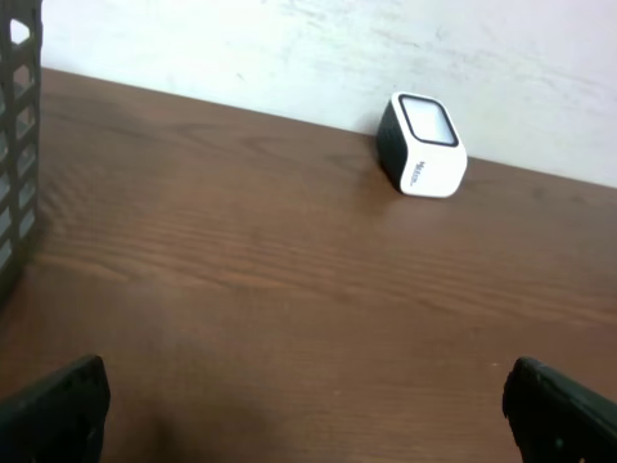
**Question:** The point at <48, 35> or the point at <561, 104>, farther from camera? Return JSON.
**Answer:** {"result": "point at <561, 104>"}

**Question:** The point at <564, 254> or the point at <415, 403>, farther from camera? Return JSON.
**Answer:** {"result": "point at <564, 254>"}

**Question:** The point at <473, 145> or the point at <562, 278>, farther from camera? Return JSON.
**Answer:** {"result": "point at <473, 145>"}

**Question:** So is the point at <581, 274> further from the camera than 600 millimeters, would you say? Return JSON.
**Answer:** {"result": false}

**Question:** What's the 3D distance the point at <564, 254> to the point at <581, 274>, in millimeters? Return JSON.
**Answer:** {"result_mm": 36}

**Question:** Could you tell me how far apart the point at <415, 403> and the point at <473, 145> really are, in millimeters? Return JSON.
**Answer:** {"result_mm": 492}

